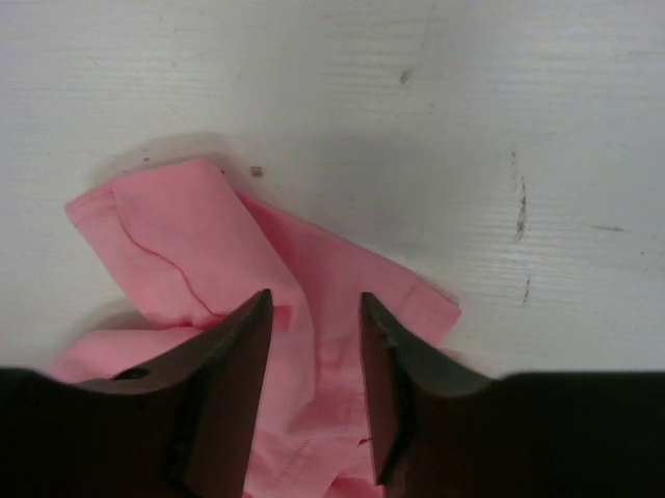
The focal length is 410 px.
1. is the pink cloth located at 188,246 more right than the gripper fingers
no
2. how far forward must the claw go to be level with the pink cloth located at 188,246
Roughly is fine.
3cm
